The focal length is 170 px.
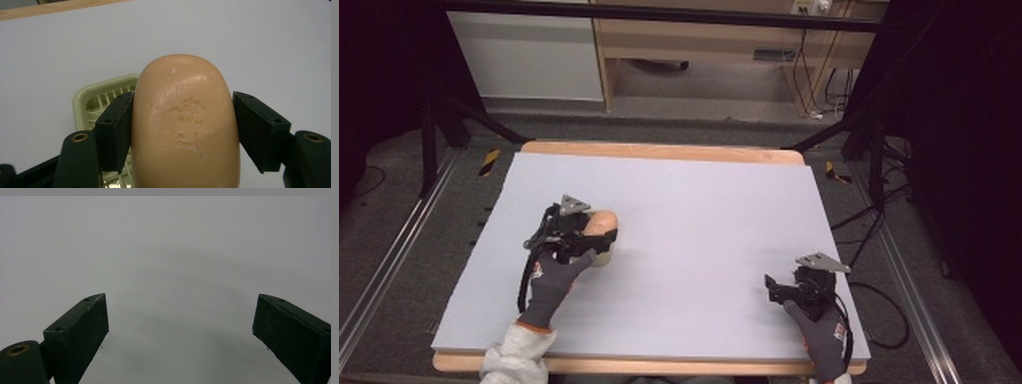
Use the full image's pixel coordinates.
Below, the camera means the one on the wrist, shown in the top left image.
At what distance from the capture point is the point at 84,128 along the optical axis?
0.163 meters

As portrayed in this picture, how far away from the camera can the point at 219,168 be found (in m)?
0.073

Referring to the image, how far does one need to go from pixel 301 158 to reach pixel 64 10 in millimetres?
381

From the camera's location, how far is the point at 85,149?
59 mm

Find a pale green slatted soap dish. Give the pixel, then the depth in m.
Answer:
(99, 97), 0.194 m

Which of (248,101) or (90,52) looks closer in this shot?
(248,101)

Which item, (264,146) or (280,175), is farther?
(280,175)

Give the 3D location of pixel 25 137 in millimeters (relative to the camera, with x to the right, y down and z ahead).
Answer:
(-152, 47, 182)

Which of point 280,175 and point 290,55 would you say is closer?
point 280,175

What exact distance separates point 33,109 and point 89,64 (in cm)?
8.9

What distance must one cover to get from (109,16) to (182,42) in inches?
5.55

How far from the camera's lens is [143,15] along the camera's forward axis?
1.025 feet

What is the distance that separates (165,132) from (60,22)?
307mm

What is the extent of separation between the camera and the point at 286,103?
0.232 metres

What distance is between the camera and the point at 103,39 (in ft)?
0.891

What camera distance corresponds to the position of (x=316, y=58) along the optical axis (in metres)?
0.286

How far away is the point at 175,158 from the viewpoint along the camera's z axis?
0.235 feet

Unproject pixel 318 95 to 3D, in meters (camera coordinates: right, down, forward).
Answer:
(0.221, 0.001, 0.244)
